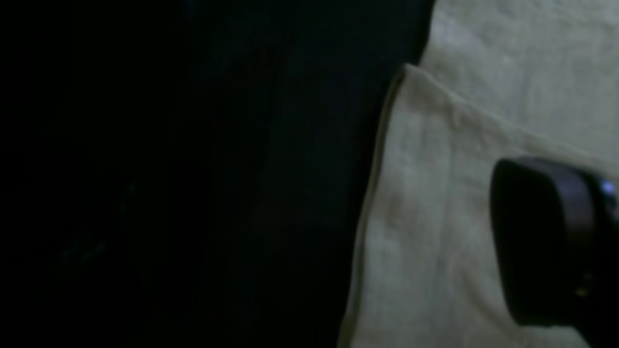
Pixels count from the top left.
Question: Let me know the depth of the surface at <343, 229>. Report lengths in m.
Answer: roughly 0.17 m

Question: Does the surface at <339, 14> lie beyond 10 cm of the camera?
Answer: yep

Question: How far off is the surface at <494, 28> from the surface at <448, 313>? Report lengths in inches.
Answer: roughly 6 in

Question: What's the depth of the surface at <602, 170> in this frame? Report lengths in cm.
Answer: roughly 20 cm

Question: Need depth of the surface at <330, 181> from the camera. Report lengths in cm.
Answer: roughly 17 cm

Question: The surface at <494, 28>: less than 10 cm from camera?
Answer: nope

